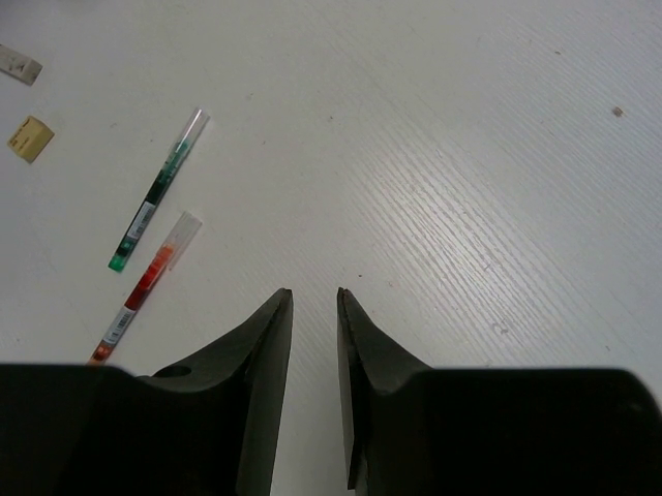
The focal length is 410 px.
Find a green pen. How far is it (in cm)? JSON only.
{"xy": [199, 119], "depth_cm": 32.1}
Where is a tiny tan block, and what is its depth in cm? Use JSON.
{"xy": [33, 134], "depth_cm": 34.2}
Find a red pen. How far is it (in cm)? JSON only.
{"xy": [187, 226], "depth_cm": 30.6}
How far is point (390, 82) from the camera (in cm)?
29.2
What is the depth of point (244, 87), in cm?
31.8
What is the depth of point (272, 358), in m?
0.11
